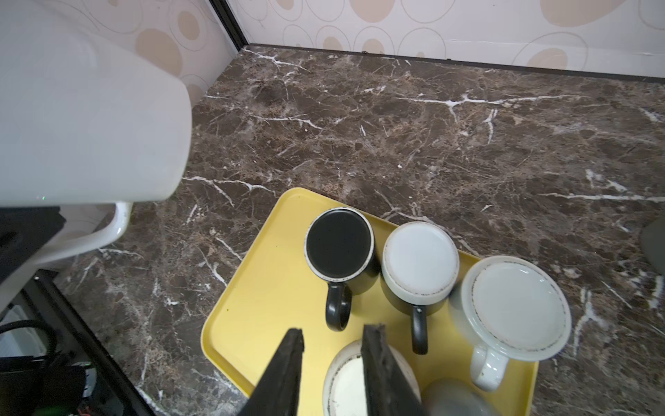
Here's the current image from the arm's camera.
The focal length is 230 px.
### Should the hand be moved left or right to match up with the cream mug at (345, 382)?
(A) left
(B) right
(B) right

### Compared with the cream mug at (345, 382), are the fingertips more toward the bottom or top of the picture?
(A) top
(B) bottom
(A) top

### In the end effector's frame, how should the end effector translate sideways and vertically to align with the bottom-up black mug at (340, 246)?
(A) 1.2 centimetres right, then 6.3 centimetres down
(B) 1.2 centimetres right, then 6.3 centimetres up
(A) 1.2 centimetres right, then 6.3 centimetres down

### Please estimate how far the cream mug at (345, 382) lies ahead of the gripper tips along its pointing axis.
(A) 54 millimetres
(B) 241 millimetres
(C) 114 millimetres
(A) 54 millimetres

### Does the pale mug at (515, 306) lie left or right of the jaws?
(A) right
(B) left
(A) right

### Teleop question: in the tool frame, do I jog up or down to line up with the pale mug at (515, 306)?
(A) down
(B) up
(A) down

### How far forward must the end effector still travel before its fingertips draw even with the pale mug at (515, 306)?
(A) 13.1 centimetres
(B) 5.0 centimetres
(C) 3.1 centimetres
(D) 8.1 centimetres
(D) 8.1 centimetres

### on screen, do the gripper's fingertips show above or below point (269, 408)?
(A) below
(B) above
(B) above

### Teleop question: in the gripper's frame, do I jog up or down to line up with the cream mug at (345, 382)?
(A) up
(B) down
(B) down

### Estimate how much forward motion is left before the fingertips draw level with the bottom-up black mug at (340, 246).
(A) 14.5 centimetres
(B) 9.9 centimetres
(A) 14.5 centimetres

